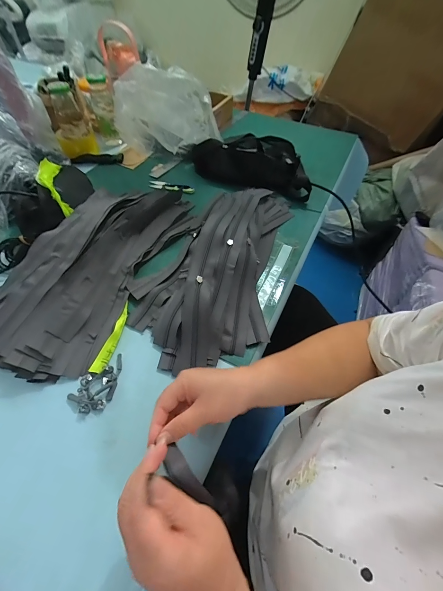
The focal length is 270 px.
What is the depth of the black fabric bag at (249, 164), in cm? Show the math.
Opposite edges: (188, 152), (310, 180)
Physical size: about 31.7 cm
Apparent size = sqrt((310 - 188)^2 + (180 - 152)^2) = 125 px
Distance from the camera = focal length * physical size / apparent size = 270 * 31.7 / 125 = 68.5 cm
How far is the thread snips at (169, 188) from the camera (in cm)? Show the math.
Opposite edges: (149, 183), (194, 191)
Physical size: about 11.5 cm
Apparent size = sqrt((194 - 149)^2 + (191 - 183)^2) = 46 px
Distance from the camera = focal length * physical size / apparent size = 270 * 11.5 / 46 = 67.5 cm
